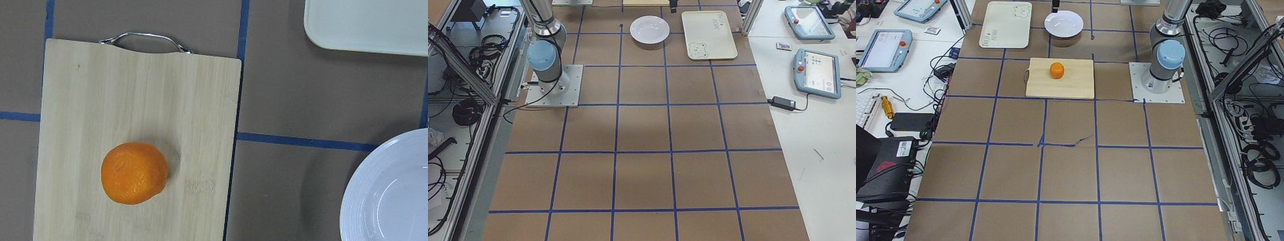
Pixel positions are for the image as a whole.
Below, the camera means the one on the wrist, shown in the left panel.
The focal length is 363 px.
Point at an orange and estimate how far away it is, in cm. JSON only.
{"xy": [134, 173], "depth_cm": 40.6}
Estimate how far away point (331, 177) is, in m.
0.473
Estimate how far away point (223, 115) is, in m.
0.458
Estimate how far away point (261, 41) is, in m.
0.455
